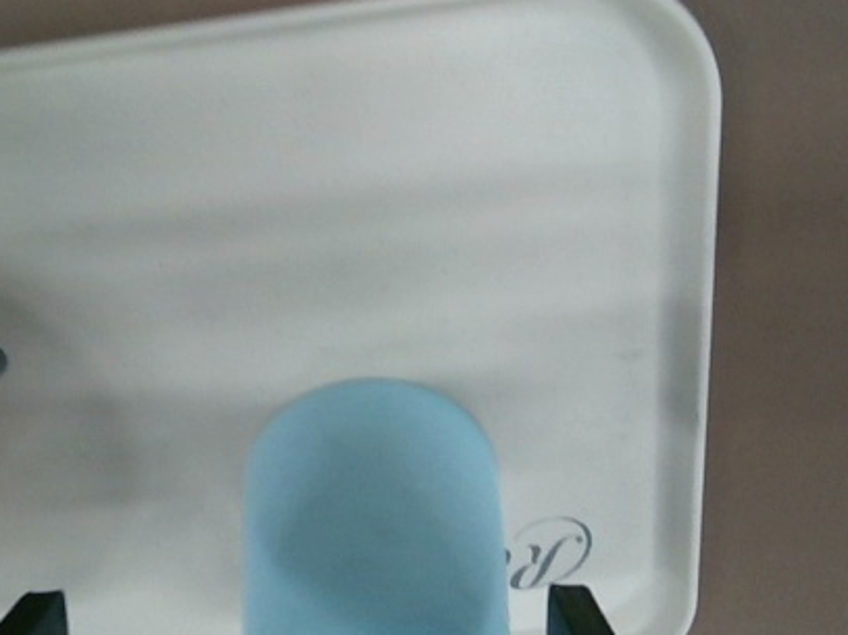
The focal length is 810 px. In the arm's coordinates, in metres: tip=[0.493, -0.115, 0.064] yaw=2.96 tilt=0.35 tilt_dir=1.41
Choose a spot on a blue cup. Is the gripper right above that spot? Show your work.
Blue cup: at (378, 579)
Going straight down, the gripper lands at: (312, 603)
Gap right in the picture ≈ 0.013 m
Gap up in the picture ≈ 0.004 m
Picture right, in the arm's axes = (cos(yaw), sin(yaw)) = (cos(2.96), sin(2.96)) = (-0.984, 0.181)
Picture up, in the arm's axes = (-sin(yaw), cos(yaw)) = (-0.181, -0.984)
Move = gap right · picture right + gap up · picture up = 0.013 · (-0.984, 0.181) + 0.004 · (-0.181, -0.984) = (-0.014, -0.002) m
Goal = tip + move = (0.493, -0.115) + (-0.014, -0.002) = (0.479, -0.117) m
Distance to move = √((-0.014)² + (-0.002)²) = 0.014 m
Lined up (within 0.02 m)? 0.014 < 0.02, so yes
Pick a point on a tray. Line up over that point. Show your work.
Tray: at (315, 188)
Going straight down, the gripper lands at: (312, 603)
Gap right in the picture ≈ 0.000 m
Gap up in the picture ≈ 0.065 m
Picture right, in the arm's axes = (cos(yaw), sin(yaw)) = (cos(2.96), sin(2.96)) = (-0.984, 0.181)
Picture up, in the arm's axes = (-sin(yaw), cos(yaw)) = (-0.181, -0.984)
Move = gap right · picture right + gap up · picture up = 0.000 · (-0.984, 0.181) + 0.065 · (-0.181, -0.984) = (-0.012, -0.064) m
Goal = tip + move = (0.493, -0.115) + (-0.012, -0.064) = (0.481, -0.179) m
Distance to move = √((-0.012)² + (-0.064)²) = 0.065 m
Lined up to begin with (within 0.02 m)? 0.065 ≥ 0.02, so no
